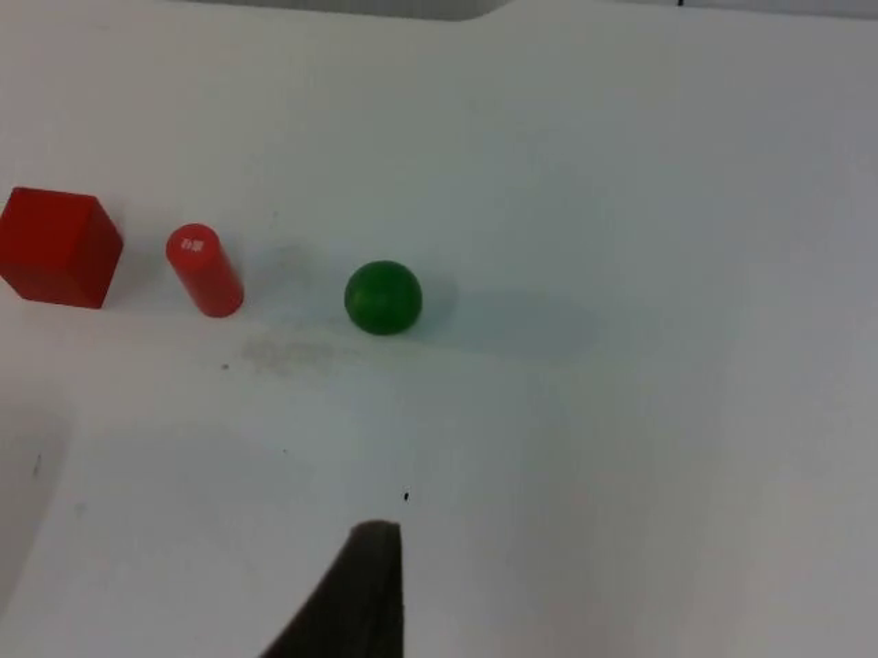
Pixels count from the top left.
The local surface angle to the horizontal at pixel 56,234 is 2°.
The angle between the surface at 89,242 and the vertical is 0°.
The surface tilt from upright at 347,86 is 90°.
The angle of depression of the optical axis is 63°.
